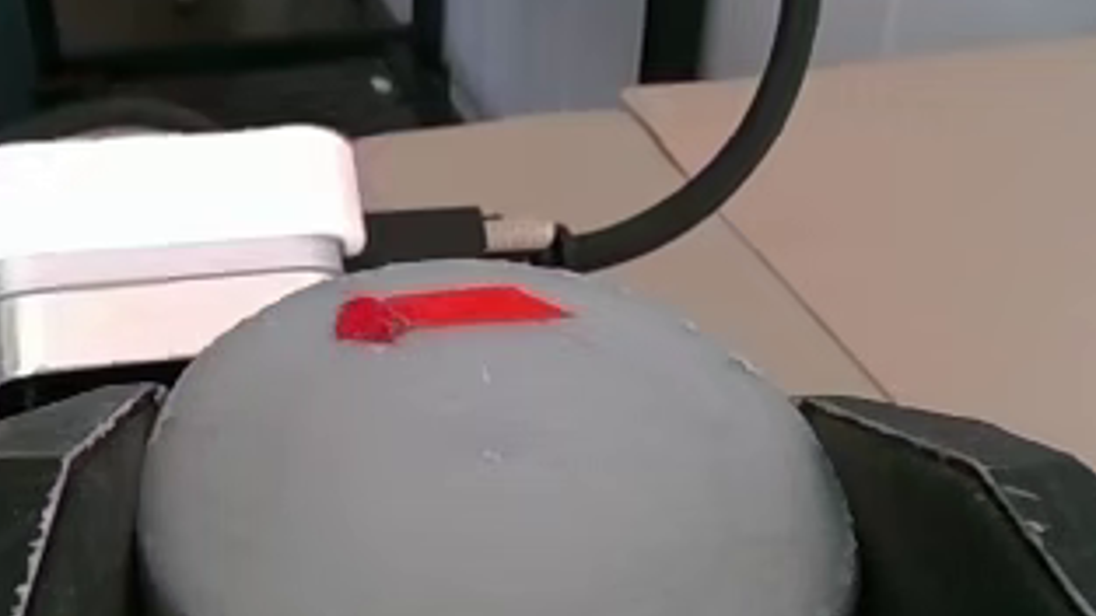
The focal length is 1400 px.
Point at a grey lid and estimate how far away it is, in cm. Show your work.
Location: (505, 582)
Edge pixels: (145, 565), (852, 565)
Apparent size = 852 - 145 = 707 px
True size ≈ 4.5 cm
Distance = focal length × true size / apparent size = 1400 × 4.5 / 707 = 8.9 cm
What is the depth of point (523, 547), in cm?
8.6
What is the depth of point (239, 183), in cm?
15.4
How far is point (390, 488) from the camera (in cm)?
9.0
